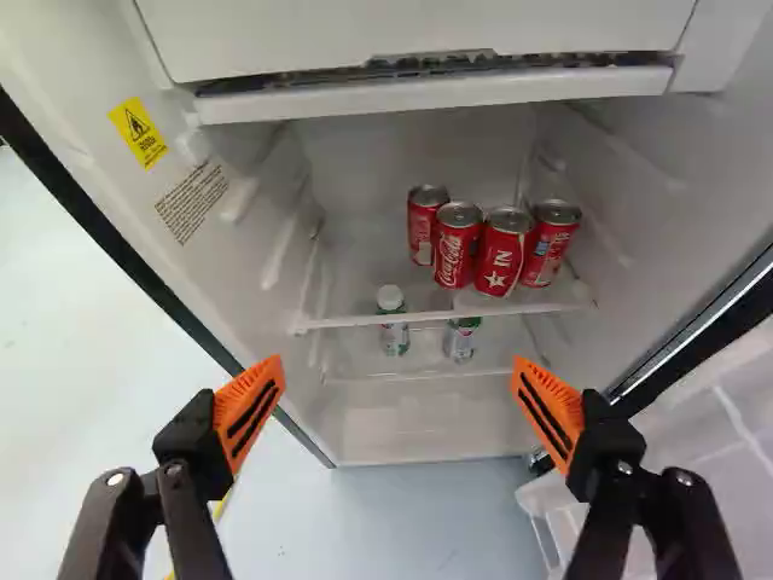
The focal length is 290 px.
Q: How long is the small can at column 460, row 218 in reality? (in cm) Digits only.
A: 11.2
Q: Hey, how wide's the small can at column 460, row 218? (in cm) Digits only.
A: 4.9
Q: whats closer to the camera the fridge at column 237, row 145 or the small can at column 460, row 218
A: fridge
